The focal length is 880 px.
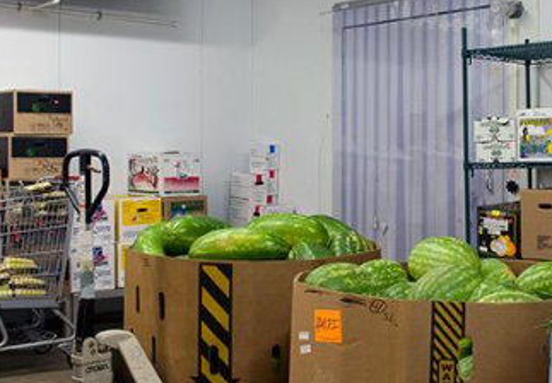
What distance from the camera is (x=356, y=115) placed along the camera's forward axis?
6.50 metres

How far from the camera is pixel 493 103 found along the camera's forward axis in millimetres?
5400

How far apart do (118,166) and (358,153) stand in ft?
6.01

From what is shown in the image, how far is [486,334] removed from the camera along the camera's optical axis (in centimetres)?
273

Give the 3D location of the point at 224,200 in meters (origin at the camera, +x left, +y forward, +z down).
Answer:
(0.42, 7.44, 0.08)

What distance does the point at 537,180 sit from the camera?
521 cm

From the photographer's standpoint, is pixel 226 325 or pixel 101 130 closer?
pixel 226 325

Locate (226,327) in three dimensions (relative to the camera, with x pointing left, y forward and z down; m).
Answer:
(0.21, 3.92, 0.60)

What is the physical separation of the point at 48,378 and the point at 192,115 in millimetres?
2635

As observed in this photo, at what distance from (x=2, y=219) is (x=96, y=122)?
1628mm

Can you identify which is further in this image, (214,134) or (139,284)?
(214,134)

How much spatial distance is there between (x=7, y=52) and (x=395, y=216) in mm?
2952

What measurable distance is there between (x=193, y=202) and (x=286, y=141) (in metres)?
1.00

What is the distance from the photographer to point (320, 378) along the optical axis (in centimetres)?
312

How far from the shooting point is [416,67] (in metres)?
5.99

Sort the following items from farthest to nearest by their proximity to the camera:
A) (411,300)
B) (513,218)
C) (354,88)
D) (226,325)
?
(354,88) → (513,218) → (226,325) → (411,300)

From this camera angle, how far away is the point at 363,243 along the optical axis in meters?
4.29

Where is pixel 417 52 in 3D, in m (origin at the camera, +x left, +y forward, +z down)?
(-0.98, 5.97, -0.96)

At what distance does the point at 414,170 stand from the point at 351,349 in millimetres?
3164

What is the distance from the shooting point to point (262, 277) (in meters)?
3.87

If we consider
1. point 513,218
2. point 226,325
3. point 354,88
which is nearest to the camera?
point 226,325

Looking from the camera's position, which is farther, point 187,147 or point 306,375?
point 187,147

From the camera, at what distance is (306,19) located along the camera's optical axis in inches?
274
